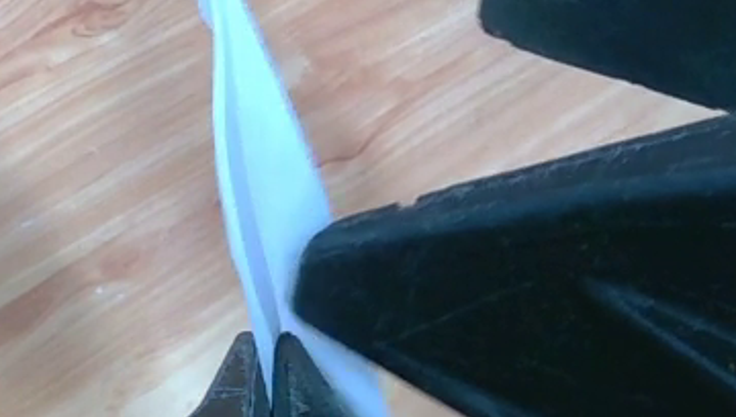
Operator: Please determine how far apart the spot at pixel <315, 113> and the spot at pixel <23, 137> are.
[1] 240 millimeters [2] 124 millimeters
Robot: 2
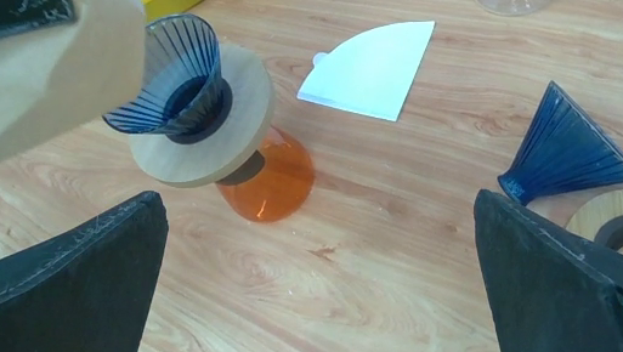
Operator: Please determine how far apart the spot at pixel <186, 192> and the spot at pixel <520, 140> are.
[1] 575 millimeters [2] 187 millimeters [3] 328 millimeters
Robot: 3
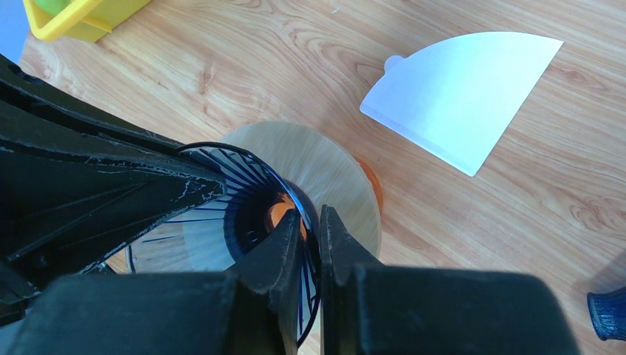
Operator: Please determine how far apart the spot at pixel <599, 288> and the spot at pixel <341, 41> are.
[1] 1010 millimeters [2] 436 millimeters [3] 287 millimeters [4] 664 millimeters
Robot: 3
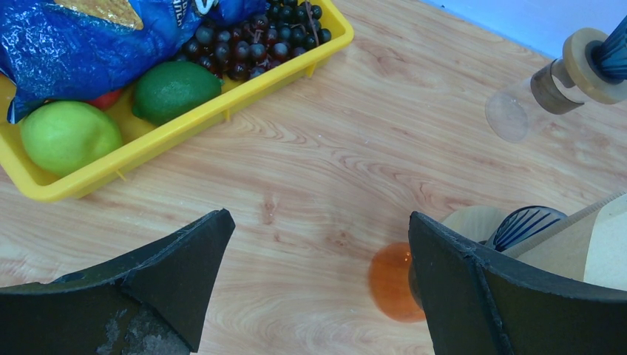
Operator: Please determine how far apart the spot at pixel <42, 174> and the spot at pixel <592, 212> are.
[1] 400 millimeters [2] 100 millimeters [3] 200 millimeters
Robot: 1
